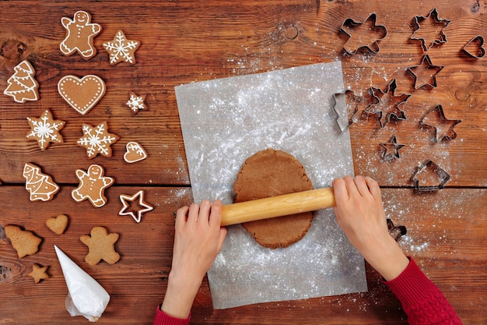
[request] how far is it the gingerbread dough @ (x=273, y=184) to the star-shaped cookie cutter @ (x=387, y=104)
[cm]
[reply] 24.3 cm
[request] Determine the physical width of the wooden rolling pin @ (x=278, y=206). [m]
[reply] 0.032 m
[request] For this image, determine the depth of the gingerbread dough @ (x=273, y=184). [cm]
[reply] 97.3 cm
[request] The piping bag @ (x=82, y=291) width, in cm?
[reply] 6.5 cm
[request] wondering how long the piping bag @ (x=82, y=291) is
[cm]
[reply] 14.9 cm
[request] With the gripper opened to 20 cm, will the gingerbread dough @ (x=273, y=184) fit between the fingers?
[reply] yes
